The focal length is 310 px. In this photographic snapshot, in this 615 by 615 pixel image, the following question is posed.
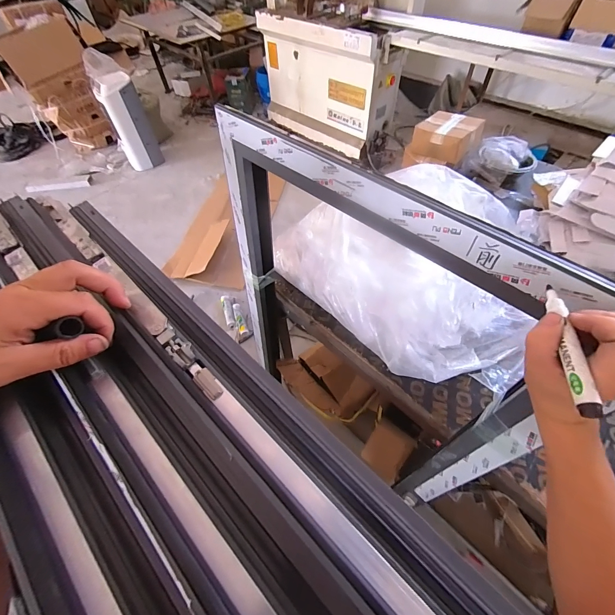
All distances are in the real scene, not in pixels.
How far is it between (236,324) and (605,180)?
5.381 ft

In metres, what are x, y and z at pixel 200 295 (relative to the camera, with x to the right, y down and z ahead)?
(-0.704, -0.080, 2.021)

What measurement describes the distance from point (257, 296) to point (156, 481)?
69.0cm

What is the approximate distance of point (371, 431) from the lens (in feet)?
3.973

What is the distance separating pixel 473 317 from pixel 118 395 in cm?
78.9

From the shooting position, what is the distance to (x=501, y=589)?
3.527 feet

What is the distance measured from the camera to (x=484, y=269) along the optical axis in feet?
1.155

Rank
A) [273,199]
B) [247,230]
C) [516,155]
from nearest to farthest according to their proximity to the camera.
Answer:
[247,230]
[516,155]
[273,199]

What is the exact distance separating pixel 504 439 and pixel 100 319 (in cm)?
56.7

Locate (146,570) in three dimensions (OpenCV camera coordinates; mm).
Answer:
(-96, 157, 183)

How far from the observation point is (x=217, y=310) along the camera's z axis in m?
1.972

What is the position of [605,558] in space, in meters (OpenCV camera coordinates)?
(0.258, 0.217, 0.266)

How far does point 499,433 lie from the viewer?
477mm

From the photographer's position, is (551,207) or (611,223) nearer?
(611,223)

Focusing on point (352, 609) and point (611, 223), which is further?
point (611, 223)

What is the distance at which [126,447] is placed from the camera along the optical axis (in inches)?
8.75

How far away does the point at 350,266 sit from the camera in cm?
72.0

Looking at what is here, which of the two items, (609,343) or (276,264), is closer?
(609,343)

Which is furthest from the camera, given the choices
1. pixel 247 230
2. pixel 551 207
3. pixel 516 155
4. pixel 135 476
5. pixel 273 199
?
pixel 273 199

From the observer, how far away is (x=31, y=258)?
34.8 cm

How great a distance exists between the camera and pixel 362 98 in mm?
2409

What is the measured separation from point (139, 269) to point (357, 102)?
8.950 ft

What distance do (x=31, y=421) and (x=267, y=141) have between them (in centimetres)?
46.9
